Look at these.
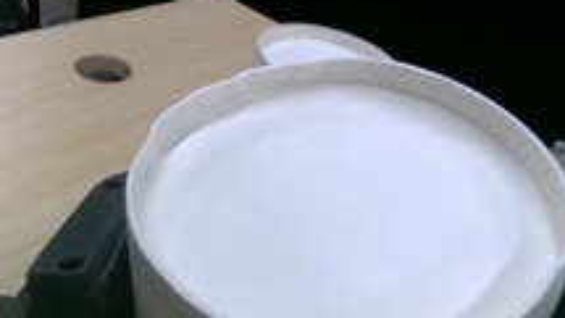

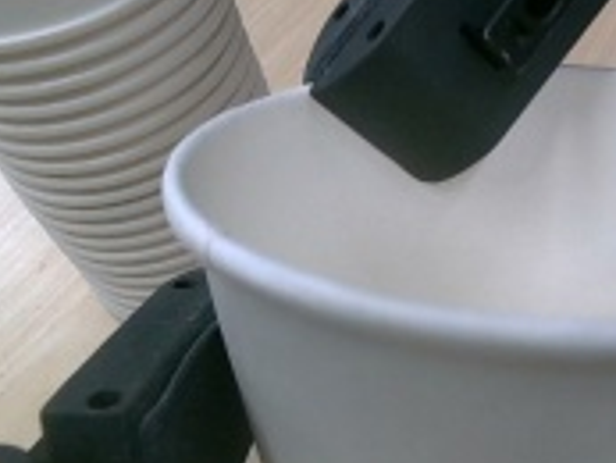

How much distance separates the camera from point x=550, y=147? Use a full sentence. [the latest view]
From where the picture was taken, point x=550, y=147 is about 0.096 m away.
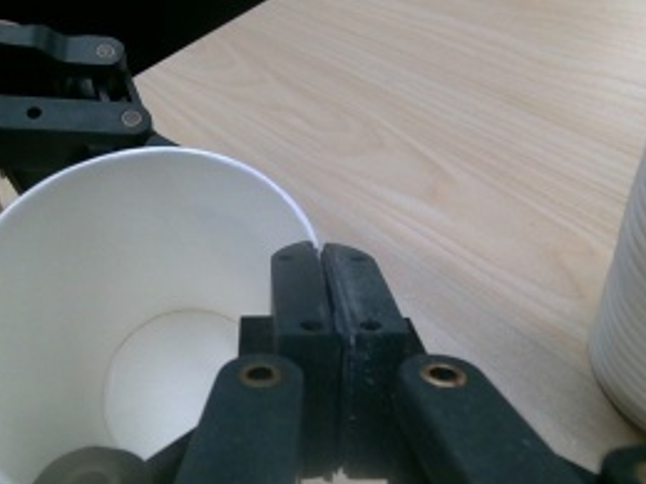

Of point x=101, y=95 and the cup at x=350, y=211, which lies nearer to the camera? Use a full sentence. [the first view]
When point x=101, y=95 and the cup at x=350, y=211 are compared by distance to the camera, the closer is the cup at x=350, y=211.
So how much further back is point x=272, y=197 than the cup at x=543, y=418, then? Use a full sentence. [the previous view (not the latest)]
With the cup at x=543, y=418 set to zero depth, point x=272, y=197 sits at 0.039 m.
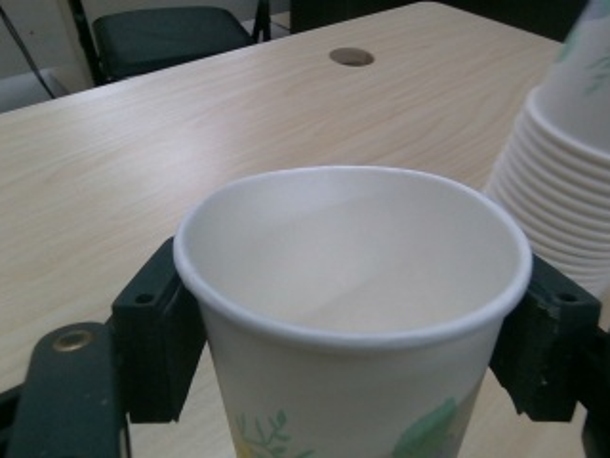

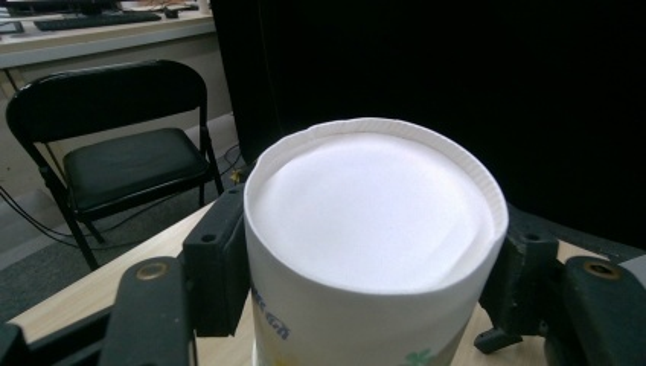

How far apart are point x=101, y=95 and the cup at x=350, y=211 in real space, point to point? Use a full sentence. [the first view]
A straight line from point x=101, y=95 to the cup at x=350, y=211 would be 0.422 m long.
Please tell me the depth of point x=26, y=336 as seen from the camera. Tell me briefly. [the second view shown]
The z-distance from the camera to point x=26, y=336 is 0.254 m.
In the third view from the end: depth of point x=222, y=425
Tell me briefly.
Point x=222, y=425 is at a depth of 0.059 m.
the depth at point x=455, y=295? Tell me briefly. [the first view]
Point x=455, y=295 sits 0.068 m from the camera.
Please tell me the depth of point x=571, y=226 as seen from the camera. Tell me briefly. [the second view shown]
Point x=571, y=226 is at a depth of 0.097 m.
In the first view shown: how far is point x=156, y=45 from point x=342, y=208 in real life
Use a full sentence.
The vector from point x=342, y=208 to point x=156, y=45 has a length of 0.511 m.
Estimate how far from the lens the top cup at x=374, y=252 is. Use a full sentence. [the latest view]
The estimated depth of the top cup at x=374, y=252 from the camera is 0.069 m.
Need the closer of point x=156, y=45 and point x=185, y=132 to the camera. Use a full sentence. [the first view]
Of point x=156, y=45 and point x=185, y=132, the camera is closer to point x=185, y=132.
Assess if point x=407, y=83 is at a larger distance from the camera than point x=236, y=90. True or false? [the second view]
False.
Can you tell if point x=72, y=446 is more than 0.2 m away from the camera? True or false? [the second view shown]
False.
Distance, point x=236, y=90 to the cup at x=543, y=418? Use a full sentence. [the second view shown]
Measured point to point, point x=236, y=90 and the cup at x=543, y=418 are 0.166 m apart.
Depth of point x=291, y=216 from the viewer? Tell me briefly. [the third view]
Point x=291, y=216 appears at a camera distance of 0.099 m.
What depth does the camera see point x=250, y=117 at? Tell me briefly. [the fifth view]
Point x=250, y=117 is at a depth of 1.514 m.
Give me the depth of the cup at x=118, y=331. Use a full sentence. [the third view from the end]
From where the picture was taken, the cup at x=118, y=331 is about 0.127 m away.
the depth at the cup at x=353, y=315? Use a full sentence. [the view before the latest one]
Seen from the camera, the cup at x=353, y=315 lies at a depth of 0.112 m.
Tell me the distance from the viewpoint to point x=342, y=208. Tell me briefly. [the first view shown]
The scene depth at point x=342, y=208 is 0.078 m.
